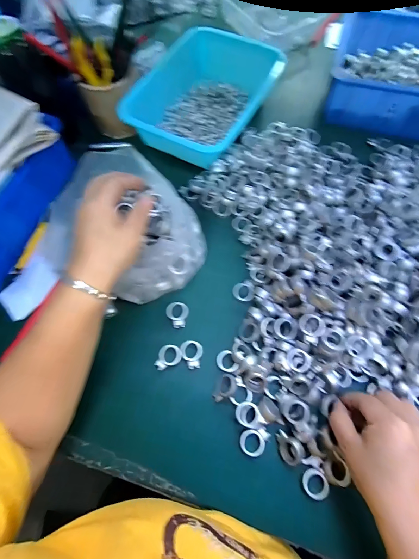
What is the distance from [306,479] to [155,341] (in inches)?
9.16

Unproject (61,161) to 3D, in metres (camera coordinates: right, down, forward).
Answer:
(-0.229, -0.183, 0.429)

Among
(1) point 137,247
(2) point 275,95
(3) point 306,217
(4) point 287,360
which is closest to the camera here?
(1) point 137,247

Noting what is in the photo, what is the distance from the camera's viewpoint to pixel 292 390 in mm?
326

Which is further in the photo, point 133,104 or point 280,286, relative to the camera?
point 133,104

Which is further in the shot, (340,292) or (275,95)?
(275,95)

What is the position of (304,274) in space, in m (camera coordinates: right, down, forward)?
(0.121, -0.006, 0.355)

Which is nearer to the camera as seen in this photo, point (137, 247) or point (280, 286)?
point (137, 247)

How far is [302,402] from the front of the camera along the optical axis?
31.0 cm

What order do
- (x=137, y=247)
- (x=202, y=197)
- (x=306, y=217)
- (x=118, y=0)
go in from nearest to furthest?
(x=137, y=247), (x=306, y=217), (x=202, y=197), (x=118, y=0)

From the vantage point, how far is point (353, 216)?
1.228 ft

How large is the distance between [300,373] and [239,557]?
0.571 ft

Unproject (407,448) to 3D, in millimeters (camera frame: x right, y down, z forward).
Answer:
(167, 142, 234)

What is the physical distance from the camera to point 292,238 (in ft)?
1.227

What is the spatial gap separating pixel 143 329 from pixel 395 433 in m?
0.293

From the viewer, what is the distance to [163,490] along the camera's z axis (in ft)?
1.001

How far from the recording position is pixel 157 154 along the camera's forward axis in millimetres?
525

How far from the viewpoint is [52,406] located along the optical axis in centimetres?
26.7

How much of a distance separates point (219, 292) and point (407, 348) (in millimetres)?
234

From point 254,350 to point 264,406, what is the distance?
65mm

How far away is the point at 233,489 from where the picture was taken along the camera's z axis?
12.14 inches

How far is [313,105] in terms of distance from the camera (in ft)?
2.164

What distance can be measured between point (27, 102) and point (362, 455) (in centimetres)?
53.5
